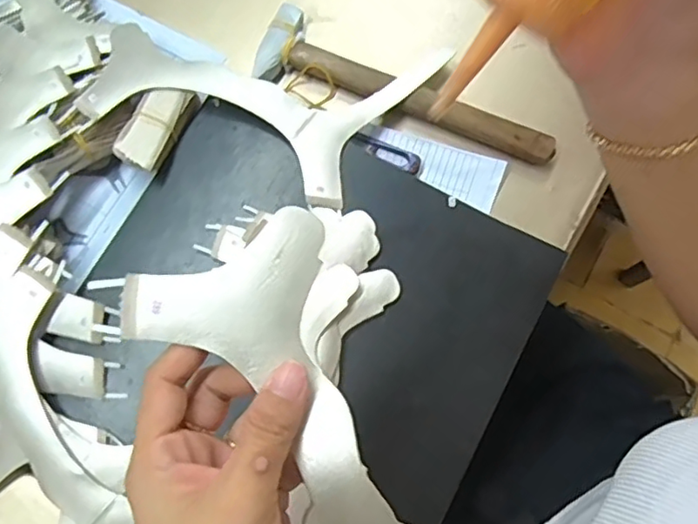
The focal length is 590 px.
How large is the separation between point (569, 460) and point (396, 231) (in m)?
0.226

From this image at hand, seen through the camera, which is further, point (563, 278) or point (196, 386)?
point (563, 278)

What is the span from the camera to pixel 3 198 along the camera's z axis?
41.9cm

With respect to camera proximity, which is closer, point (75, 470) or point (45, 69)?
point (75, 470)

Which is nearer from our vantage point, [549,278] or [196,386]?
[196,386]

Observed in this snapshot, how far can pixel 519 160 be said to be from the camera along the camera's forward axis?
1.559 feet

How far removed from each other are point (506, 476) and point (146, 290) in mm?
358

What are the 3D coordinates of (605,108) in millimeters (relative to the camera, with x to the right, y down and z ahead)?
(111, -67, 258)

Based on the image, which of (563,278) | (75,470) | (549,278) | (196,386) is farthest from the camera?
(563,278)

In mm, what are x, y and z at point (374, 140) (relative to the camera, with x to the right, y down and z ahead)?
(21, -99, 483)

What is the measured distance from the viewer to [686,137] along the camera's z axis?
0.251m

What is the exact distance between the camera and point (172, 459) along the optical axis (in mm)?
231

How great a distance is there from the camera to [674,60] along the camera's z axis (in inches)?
8.78

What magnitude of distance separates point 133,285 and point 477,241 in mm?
274

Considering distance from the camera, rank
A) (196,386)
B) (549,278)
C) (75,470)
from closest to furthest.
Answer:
1. (196,386)
2. (75,470)
3. (549,278)

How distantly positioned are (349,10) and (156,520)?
447 millimetres

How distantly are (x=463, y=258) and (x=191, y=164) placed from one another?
0.222m

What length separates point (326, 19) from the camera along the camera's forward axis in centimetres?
51.8

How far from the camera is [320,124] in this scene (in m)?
0.458

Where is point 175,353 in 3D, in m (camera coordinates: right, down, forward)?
(-0.072, 0.038, 0.246)

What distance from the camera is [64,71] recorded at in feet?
1.508

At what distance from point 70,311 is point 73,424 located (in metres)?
0.078

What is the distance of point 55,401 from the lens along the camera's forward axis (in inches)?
15.99
